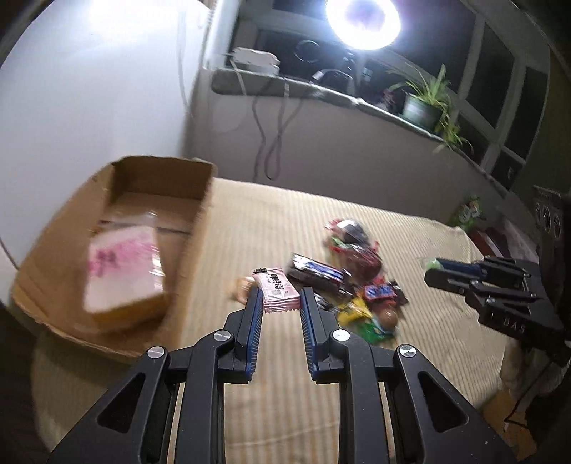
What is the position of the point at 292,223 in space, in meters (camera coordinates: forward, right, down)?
(0.320, 0.015, -0.019)

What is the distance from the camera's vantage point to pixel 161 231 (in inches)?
9.51

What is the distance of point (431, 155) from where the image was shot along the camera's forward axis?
0.64 m

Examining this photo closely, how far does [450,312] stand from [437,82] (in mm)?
806

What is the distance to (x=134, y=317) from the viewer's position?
5.43 inches

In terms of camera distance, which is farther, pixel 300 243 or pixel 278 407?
pixel 300 243

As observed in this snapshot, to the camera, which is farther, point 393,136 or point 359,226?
point 393,136

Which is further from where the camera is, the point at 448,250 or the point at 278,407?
the point at 448,250

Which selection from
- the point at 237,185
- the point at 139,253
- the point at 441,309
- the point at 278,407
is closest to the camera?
the point at 278,407

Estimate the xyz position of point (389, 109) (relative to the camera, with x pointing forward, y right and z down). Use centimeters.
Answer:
(110.1, 68.7, -80.5)

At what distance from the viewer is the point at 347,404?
0.05 m

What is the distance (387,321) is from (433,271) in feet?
0.28

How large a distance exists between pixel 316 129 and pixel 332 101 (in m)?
0.10

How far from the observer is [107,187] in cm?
23.4

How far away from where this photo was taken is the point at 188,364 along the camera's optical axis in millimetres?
64

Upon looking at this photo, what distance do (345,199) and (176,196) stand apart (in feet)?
1.98

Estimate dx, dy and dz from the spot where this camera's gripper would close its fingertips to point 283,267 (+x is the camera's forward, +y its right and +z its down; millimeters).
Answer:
(125, 3, 2)

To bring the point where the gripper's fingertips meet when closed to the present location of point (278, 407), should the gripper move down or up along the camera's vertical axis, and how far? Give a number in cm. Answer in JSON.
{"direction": "down", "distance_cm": 10.4}

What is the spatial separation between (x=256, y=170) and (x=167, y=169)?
0.44 meters

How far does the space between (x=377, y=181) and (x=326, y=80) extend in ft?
1.28

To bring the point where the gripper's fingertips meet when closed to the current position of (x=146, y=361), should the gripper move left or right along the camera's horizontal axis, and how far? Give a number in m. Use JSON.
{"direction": "left", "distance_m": 0.047}

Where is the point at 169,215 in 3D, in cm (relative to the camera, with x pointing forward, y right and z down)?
(26.7, -15.1, -2.8)

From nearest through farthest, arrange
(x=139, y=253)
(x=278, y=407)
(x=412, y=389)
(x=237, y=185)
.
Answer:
(x=412, y=389)
(x=278, y=407)
(x=139, y=253)
(x=237, y=185)

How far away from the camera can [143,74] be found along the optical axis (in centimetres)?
23.9

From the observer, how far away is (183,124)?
0.51m

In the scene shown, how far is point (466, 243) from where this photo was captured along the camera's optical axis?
42.4cm

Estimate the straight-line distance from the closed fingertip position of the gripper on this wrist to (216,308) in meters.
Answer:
0.10
